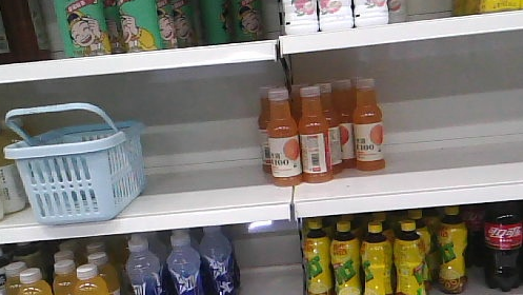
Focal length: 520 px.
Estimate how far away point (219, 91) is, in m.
1.269
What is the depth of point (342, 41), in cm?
88.5
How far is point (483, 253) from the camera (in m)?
1.203
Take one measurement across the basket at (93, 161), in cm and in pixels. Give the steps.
Real size ≈ 25.1 cm
Edge pixels: (18, 169), (142, 156)
Apparent size = √((142 - 18)² + (169 - 156)²) = 125 px
